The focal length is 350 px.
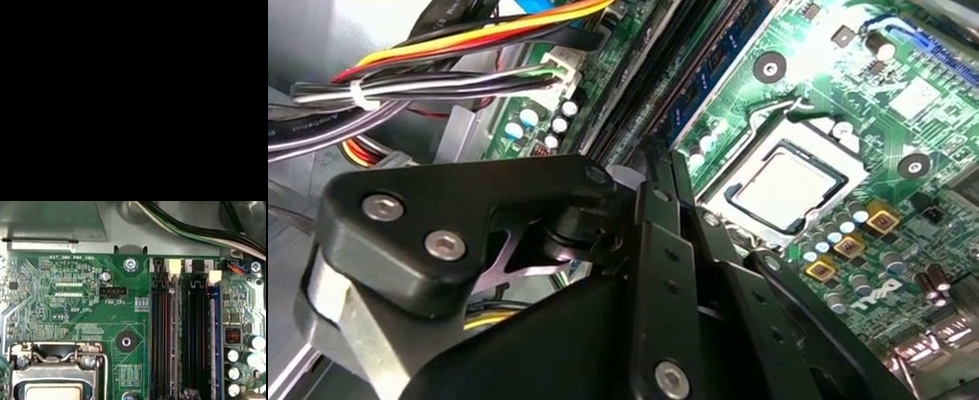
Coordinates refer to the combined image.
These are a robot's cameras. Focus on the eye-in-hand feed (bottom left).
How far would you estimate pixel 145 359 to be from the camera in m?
0.199

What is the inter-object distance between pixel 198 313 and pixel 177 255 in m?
0.038

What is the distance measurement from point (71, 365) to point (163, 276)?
69 mm

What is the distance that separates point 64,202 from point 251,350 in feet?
0.418

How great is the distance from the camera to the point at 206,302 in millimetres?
184

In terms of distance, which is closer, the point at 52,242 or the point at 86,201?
the point at 86,201

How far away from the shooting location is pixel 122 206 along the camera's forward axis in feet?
0.698

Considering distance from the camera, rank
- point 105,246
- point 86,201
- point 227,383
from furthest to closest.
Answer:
point 105,246, point 227,383, point 86,201

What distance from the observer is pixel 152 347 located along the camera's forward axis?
196 millimetres

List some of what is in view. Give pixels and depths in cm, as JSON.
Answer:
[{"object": "green motherboard", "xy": [76, 283], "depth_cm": 20.1}]

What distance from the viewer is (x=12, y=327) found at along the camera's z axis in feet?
0.654

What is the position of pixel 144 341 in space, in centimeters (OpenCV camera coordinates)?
(0.7, 2.3, 20.0)

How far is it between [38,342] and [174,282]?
0.264 ft

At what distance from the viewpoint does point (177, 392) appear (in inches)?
7.57

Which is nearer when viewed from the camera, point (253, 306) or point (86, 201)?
point (86, 201)

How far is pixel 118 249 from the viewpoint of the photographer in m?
0.210

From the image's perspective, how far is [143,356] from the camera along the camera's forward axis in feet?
0.653

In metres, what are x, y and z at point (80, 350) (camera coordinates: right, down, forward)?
(-0.028, 0.027, 0.197)
